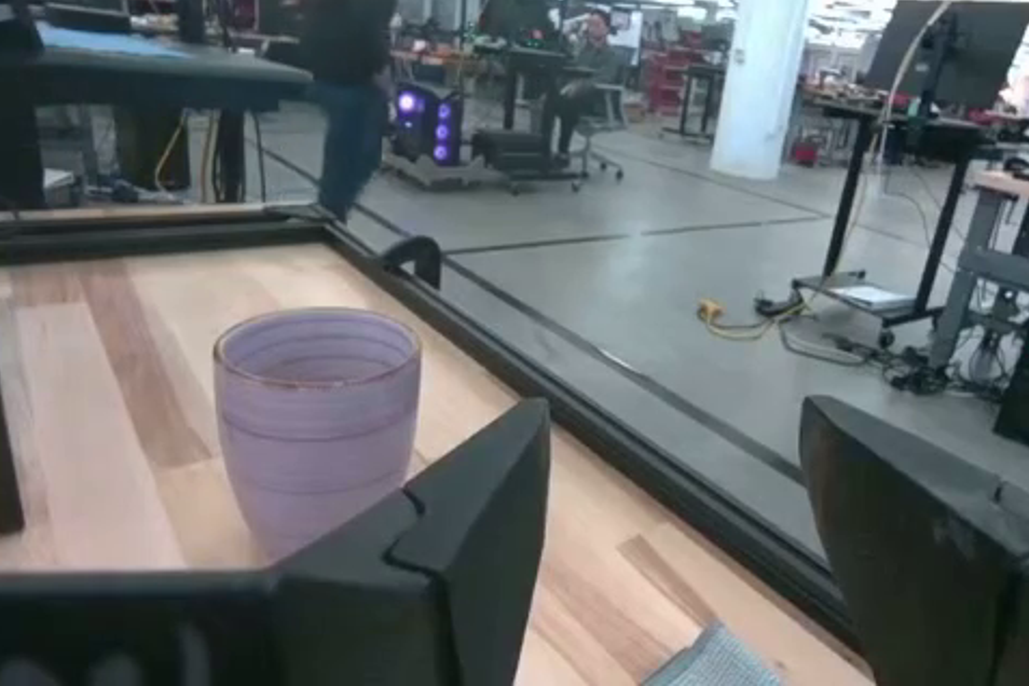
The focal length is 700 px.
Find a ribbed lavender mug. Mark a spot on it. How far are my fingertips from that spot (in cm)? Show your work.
Where the fingertips would meet: at (675, 422), depth ≈ 10.9 cm
Ribbed lavender mug: at (316, 365), depth ≈ 34.6 cm
Ahead = object depth - fingertip depth = 34.6 - 10.9 = 23.7 cm
Right of the fingertips ≈ -15.5 cm
Down from the fingertips ≈ 1.2 cm
Distance = √(ahead² + right² + down²) = √(23.7² + (-15.5)² + 1.2²) = 28.3 cm
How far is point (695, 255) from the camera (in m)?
4.178
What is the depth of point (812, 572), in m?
0.347
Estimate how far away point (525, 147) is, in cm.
487.0
